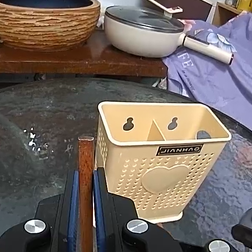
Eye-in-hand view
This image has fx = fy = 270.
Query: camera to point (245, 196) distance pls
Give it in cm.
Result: 43.3
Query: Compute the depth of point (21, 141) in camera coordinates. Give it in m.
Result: 0.438
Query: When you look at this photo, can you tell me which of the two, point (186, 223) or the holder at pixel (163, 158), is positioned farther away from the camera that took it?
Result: point (186, 223)
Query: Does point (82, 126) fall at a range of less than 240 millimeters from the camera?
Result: Nope.
